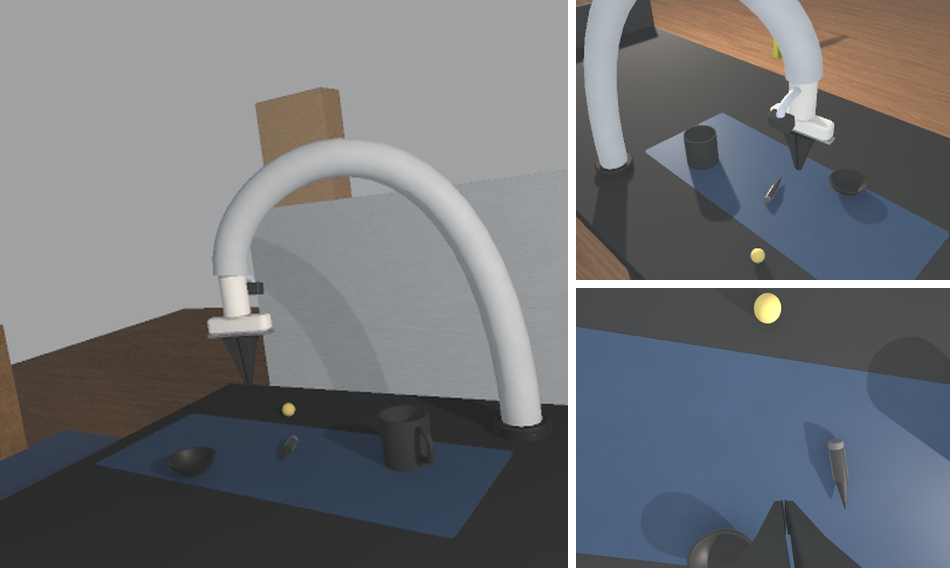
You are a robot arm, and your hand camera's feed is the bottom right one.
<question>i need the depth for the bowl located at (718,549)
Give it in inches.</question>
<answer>Close to 11.7 in.</answer>
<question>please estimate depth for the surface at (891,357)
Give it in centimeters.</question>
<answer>I'd estimate 25.6 cm.</answer>
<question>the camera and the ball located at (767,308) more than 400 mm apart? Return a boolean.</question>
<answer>false</answer>
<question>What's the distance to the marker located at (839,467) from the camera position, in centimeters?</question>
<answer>The depth is 26.3 cm.</answer>
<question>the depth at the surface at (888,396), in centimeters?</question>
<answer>Looks like 26.4 cm.</answer>
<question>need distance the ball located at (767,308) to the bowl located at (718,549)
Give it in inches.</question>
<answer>Straight line: 11.0 in.</answer>
